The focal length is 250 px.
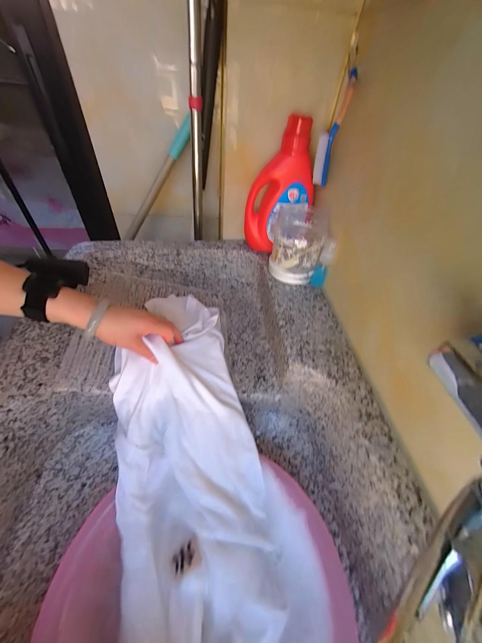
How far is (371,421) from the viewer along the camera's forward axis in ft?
1.03

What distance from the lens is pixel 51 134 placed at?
24.20 inches

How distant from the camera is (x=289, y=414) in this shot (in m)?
0.47

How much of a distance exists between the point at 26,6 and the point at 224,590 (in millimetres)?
997

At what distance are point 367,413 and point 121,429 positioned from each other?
0.35 m

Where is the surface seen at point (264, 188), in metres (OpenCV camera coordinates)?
(0.046, -0.266, 0.491)

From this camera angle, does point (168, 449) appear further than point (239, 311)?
No

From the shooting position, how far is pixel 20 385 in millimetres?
341

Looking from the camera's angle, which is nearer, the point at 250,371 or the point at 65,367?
the point at 65,367

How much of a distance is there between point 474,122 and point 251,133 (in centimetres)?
75.1

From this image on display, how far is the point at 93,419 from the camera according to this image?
1.426ft

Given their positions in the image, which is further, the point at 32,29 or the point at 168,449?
the point at 32,29

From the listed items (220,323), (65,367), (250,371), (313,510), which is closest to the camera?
(313,510)

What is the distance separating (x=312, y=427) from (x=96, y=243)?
59.4 cm

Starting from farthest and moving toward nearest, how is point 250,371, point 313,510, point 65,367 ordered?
point 250,371 > point 65,367 > point 313,510

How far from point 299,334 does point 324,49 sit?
0.64m

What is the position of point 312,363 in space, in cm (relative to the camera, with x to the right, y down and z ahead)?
(10.8, 6.3, 37.1)

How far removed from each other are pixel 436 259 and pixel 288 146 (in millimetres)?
498

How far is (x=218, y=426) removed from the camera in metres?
0.39

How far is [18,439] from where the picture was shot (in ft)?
1.13

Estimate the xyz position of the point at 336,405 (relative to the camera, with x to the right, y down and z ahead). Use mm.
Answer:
(138, 121, 354)

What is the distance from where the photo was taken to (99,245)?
55.5 cm

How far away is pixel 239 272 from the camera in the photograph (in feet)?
2.03
